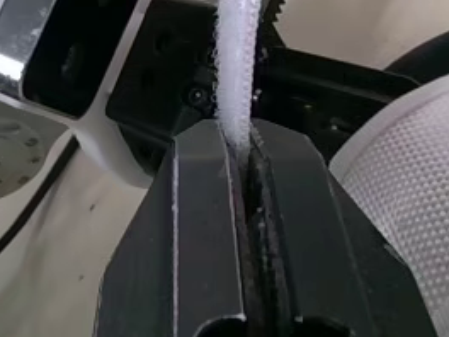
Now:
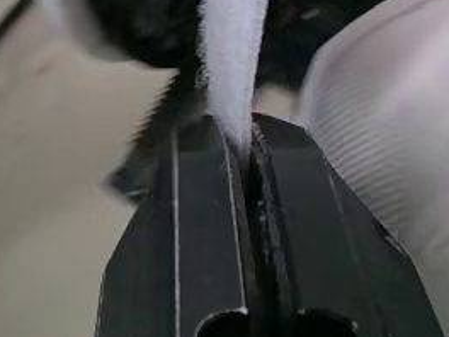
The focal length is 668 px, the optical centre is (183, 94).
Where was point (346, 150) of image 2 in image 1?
hidden
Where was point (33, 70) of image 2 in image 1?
[92, 202]
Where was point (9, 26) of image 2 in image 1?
[65, 162]
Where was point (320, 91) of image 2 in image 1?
hidden
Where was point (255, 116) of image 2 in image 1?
on the gripper
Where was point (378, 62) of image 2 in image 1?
[377, 171]
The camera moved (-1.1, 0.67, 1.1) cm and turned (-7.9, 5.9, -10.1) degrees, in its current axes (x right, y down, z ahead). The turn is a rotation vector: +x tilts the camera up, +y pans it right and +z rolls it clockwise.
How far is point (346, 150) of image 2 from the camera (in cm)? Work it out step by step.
In image 1: hidden, so can't triangulate
Depth by eye ≈ 10.0 cm
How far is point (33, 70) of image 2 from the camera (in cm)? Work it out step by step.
In image 1: (92, 202)
Lens distortion: small
Without the rotation = (92, 202) rotated by (7.9, -5.9, 10.1) degrees = (13, 87)
Shift in x = 13 − 33 = -20 px
Pixels from centre = 13 − 183 = -170 px
Depth = (focal length × move right − pixels from centre × move ahead) ÷ shift = (668 × (-1.1) − (-170) × 1.1) ÷ (-20) = (-734.8 − (-187)) ÷ (-20) = -547.8 ÷ (-20) = 27.4 cm
